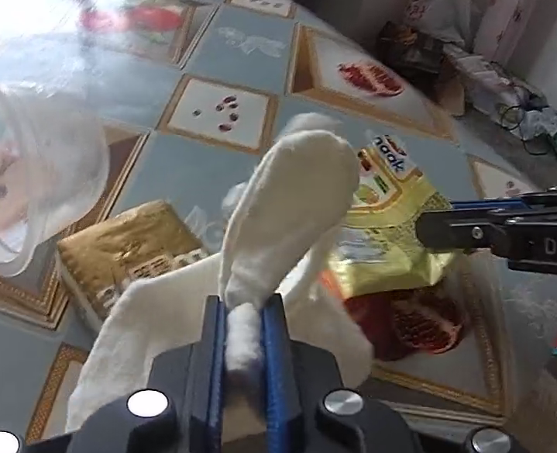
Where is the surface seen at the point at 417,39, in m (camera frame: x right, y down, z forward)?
(0.430, -0.558, 1.330)

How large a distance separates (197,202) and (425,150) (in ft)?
0.563

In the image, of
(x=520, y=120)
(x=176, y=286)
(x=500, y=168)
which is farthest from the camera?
(x=520, y=120)

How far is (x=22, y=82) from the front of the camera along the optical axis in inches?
10.54

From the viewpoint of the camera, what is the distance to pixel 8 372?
0.509 feet

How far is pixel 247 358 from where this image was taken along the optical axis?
99 millimetres

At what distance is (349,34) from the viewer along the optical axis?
1427 mm

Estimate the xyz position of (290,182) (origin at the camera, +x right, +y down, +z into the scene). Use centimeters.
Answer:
(0.3, -1.1, 12.1)

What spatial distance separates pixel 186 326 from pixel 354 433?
0.212ft

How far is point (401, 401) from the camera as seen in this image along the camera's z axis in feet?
0.624

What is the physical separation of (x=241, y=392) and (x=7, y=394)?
0.110 meters

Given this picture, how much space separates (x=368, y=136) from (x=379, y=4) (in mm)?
1280

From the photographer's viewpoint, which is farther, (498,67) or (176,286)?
(498,67)

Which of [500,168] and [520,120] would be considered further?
[520,120]

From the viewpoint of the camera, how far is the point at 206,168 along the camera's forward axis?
25.5 cm

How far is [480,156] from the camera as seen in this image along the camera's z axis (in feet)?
1.111

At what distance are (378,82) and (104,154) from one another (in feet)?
0.761

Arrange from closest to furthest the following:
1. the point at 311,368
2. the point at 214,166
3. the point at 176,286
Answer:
the point at 311,368 < the point at 176,286 < the point at 214,166

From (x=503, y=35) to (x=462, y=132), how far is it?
1.345m

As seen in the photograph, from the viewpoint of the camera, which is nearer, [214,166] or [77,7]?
[214,166]

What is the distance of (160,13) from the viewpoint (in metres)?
0.367

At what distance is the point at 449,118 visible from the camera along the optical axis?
366mm

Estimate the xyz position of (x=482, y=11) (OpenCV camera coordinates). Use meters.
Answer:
(0.755, -0.759, 1.492)
